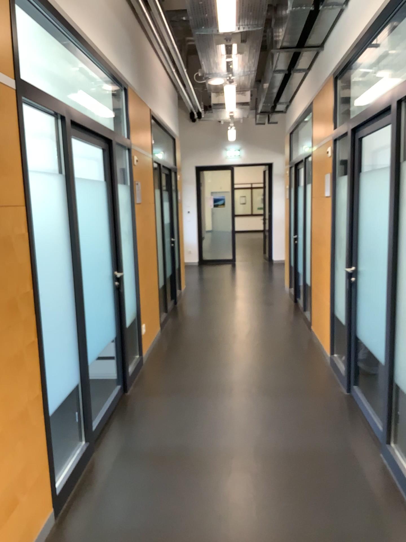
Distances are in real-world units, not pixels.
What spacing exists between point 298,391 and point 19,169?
9.01 feet

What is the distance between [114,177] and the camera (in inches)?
140

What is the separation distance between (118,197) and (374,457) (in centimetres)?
254

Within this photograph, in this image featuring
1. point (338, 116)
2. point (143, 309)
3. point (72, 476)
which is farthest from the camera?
point (143, 309)

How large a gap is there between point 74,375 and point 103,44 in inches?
94.5

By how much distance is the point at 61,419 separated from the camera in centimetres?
241

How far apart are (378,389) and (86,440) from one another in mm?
2053

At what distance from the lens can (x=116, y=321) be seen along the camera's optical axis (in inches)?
146

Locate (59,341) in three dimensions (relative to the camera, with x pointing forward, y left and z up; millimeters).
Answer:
(2410, 761, -403)

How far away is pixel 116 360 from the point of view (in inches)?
147

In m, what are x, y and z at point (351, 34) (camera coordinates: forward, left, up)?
(3.24, -1.07, 1.65)

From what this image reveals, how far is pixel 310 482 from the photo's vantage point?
2.50 meters

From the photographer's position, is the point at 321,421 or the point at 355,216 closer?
the point at 321,421

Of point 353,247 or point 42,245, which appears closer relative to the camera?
point 42,245

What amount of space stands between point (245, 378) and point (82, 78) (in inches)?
128

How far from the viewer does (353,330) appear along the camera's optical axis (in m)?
3.73

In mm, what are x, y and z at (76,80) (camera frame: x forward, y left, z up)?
(4395, 1223, 1790)

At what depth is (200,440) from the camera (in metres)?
2.98

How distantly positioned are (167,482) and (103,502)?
356mm

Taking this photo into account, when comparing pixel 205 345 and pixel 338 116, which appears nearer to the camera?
pixel 338 116

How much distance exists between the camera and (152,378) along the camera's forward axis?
4.06 meters

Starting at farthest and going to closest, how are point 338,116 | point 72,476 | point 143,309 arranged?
point 143,309, point 338,116, point 72,476

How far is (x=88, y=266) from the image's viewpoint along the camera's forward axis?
12.7 feet
